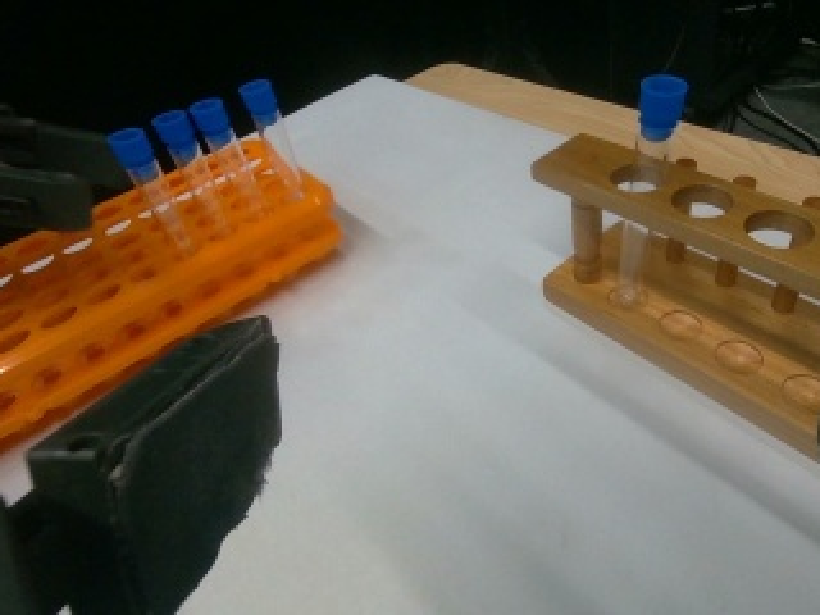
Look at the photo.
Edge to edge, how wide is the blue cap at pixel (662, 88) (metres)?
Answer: 0.015 m
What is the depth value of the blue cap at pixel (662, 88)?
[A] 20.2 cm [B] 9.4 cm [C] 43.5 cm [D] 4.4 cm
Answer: [A]
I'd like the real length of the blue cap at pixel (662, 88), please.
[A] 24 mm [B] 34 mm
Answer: [A]
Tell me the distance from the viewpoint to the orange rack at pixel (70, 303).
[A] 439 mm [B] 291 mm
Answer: [B]
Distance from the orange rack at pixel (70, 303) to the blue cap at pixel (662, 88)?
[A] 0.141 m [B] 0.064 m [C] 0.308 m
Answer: [C]
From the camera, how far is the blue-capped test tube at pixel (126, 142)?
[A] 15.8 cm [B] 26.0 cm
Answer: [B]
